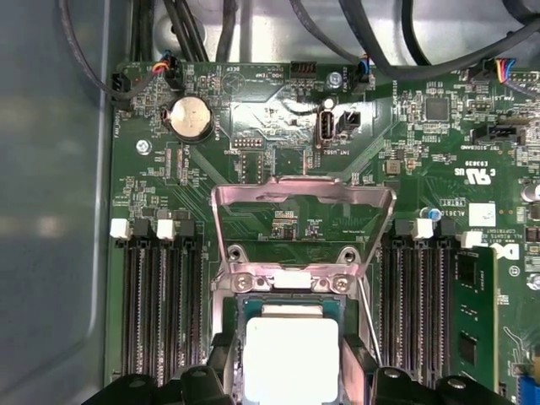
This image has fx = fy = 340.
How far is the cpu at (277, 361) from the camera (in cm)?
15.0
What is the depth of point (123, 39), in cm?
17.6
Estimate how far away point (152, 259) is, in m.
0.160
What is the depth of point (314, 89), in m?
0.167
